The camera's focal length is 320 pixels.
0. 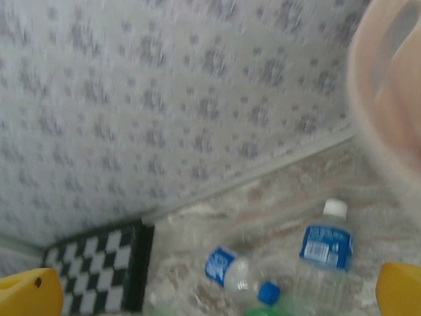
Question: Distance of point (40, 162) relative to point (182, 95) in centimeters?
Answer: 31.8 centimeters

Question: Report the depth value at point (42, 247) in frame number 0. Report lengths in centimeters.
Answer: 87.9 centimeters

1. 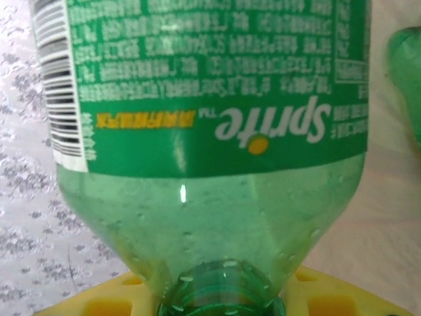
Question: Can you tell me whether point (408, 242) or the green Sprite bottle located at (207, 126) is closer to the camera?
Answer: The green Sprite bottle located at (207, 126)

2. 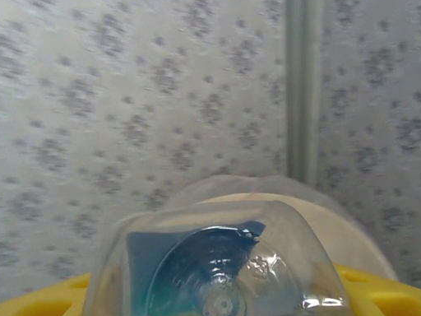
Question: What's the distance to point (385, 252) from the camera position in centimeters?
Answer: 45.7 centimeters

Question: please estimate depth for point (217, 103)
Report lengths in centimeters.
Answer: 48.2 centimeters

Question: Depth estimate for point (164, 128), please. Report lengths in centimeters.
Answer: 46.9 centimeters

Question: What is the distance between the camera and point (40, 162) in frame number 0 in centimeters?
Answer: 60.8 centimeters

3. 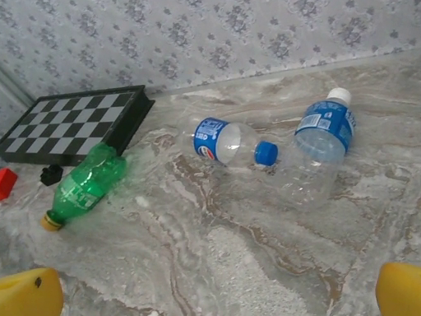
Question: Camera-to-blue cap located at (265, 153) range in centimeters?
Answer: 40.5 centimeters

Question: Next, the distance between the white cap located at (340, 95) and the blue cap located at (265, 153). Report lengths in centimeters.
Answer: 11.9 centimeters

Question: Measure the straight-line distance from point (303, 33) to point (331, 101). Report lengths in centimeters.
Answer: 19.9 centimeters

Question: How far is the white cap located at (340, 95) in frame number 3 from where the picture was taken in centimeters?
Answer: 40.2 centimeters

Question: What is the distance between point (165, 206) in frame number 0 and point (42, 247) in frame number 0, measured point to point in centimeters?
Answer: 41.9 centimeters

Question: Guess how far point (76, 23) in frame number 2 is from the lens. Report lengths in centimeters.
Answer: 36.8 centimeters

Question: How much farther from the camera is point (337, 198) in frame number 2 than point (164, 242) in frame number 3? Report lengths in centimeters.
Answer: 10.6 centimeters

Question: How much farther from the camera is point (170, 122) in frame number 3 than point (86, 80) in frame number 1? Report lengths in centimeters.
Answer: 54.0 centimeters

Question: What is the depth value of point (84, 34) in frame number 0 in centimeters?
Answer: 41.0 centimeters

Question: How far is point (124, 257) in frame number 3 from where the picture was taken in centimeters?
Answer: 43.1 centimeters

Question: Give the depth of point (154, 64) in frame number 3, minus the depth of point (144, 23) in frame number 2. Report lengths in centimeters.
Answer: 26.3 centimeters

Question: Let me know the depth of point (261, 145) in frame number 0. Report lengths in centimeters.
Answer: 59.2 centimeters

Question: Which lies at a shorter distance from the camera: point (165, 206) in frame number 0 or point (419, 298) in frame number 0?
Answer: Point (419, 298) in frame number 0

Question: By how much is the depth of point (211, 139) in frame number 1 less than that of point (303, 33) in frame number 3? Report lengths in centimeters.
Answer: 47.5 centimeters

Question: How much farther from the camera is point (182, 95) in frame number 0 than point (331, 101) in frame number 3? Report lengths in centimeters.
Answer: 11.4 centimeters

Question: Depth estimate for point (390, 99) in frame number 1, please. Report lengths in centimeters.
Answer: 23.1 centimeters

